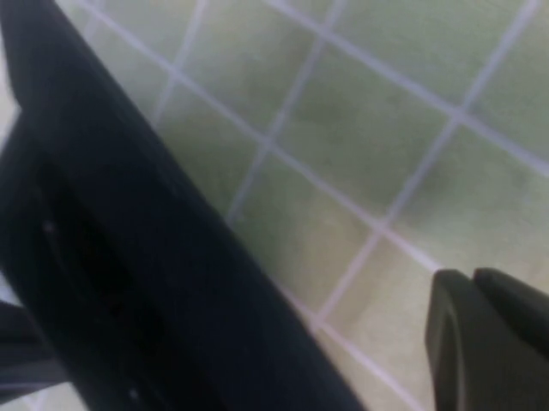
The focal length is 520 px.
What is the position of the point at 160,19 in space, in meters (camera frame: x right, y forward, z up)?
(-0.046, 0.215, 0.081)

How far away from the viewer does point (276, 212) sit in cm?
19.7

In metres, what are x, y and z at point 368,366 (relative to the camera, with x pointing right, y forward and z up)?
(0.034, 0.185, -0.053)

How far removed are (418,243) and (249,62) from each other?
9.1 cm

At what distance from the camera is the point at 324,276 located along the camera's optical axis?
0.190 metres

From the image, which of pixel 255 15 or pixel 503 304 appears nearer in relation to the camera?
pixel 503 304

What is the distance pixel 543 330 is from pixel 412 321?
92 millimetres

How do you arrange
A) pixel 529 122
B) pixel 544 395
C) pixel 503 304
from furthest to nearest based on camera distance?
pixel 529 122 → pixel 503 304 → pixel 544 395

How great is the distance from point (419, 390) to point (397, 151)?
8.1 centimetres

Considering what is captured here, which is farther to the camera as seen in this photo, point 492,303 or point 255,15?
point 255,15

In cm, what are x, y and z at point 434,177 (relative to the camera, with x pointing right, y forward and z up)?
(5.2, 16.9, 1.3)

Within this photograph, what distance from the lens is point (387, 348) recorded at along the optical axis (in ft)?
0.598

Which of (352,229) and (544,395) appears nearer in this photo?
(544,395)

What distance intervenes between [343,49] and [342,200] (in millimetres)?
52

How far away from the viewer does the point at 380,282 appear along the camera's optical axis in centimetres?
18.1

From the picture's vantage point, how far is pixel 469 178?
16.6 cm

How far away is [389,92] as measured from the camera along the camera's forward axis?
0.172 metres

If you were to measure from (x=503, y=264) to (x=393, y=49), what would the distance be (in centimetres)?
7.7

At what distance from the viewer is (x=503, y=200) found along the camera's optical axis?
16.2 cm

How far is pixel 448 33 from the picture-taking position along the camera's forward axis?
0.536ft

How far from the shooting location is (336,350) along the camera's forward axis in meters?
0.190

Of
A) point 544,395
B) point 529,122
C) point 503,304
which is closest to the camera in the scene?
point 544,395

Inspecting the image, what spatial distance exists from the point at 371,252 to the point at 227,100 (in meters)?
0.081
